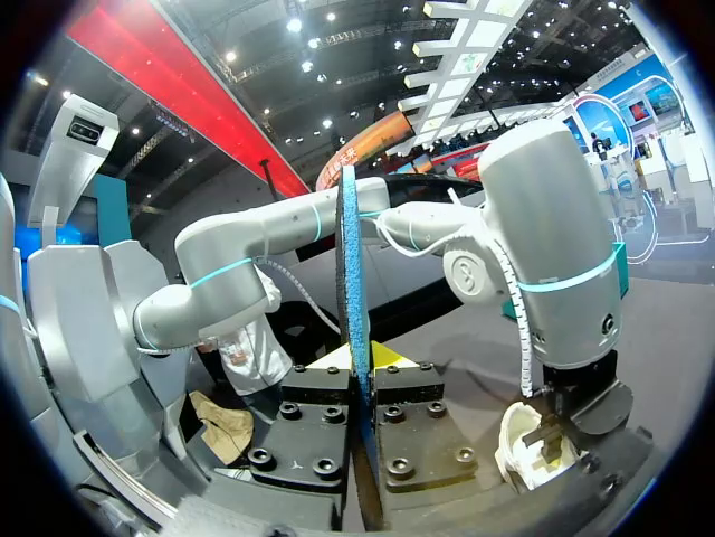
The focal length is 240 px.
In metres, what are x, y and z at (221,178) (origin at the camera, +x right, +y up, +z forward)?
(-4.099, 2.303, 5.744)

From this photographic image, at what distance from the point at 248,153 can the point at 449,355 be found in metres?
6.32

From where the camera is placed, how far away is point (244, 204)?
5.83m

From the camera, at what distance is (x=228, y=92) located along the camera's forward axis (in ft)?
11.70

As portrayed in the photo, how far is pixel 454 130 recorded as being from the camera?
19.950 ft

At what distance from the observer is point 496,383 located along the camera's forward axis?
1.405 ft

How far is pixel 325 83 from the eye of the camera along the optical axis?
4495mm

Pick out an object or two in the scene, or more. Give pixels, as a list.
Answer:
- insole (349, 281)
- shoe (515, 457)

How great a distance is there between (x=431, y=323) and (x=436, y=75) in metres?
6.38

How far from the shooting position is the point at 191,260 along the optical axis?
29.6cm

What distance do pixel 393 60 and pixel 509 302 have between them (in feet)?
20.02

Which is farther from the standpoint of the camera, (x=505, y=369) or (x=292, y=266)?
(x=292, y=266)

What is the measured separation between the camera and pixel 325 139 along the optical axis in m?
6.31

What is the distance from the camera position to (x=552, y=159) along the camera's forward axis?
10.3cm

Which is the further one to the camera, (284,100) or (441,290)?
(284,100)

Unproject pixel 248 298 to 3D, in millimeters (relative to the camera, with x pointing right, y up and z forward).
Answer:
(-178, -63, 336)

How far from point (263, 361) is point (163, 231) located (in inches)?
280.37

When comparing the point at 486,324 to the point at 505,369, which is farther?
the point at 486,324
